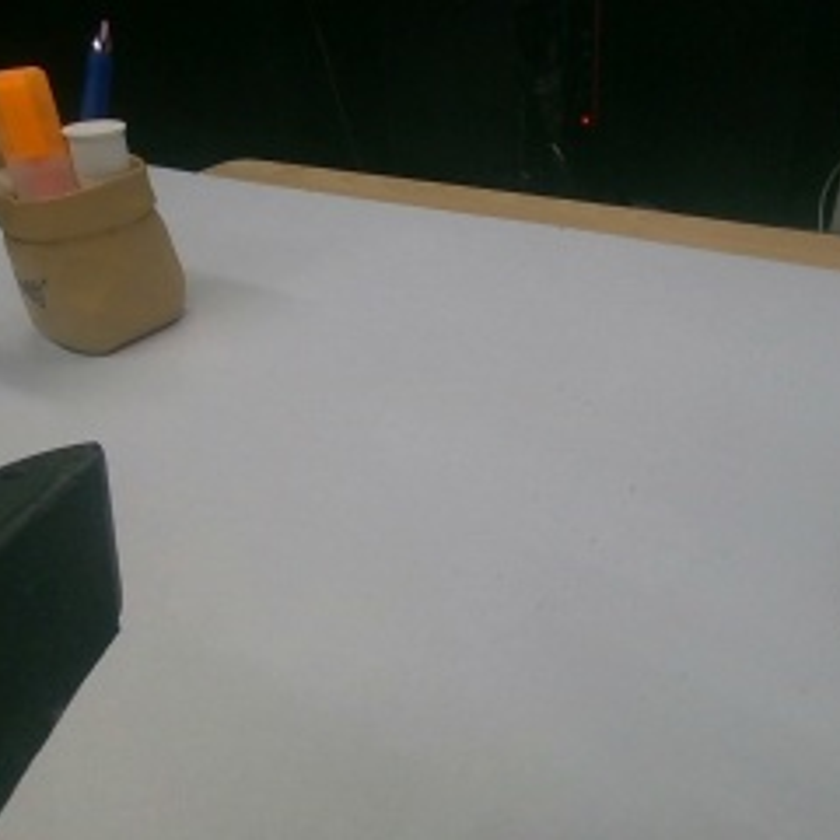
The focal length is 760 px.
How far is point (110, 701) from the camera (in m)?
0.199
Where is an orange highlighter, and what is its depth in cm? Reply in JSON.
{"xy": [15, 89], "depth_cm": 32.1}
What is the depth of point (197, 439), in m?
0.299
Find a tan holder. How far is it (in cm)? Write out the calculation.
Position in the image: (96, 271)
Edges: (18, 286), (171, 235)
Apparent span = √((171 - 18)² + (286 - 235)²) = 161 px
True span ≈ 7.5 cm
Depth = focal length · true span / apparent span = 760 · 7.5 / 161 = 35.4 cm
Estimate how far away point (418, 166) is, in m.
1.642
